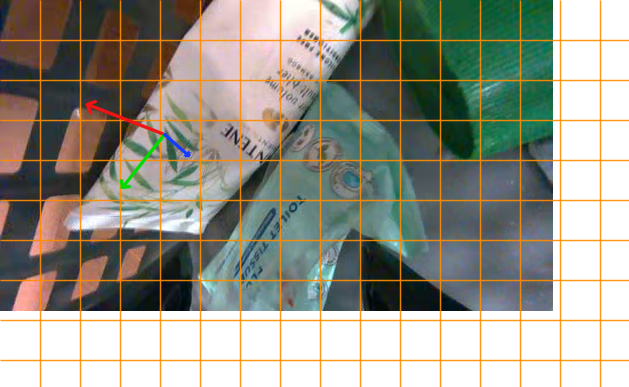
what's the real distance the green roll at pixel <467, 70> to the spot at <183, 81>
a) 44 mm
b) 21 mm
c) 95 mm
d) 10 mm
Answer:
c
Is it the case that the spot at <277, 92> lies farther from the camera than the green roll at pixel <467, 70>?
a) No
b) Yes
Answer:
b
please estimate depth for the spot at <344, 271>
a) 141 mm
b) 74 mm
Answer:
a
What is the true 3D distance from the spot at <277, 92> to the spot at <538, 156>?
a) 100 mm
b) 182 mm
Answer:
a
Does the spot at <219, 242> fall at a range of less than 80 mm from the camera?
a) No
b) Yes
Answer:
a
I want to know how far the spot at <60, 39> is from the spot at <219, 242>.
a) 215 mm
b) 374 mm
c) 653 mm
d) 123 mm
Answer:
d
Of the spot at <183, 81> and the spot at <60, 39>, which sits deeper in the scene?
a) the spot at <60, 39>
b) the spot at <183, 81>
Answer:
b
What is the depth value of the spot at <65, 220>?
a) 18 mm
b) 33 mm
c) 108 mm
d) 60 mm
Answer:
c
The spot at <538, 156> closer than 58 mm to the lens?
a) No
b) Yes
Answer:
a
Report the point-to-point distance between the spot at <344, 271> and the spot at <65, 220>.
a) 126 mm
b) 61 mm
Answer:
a
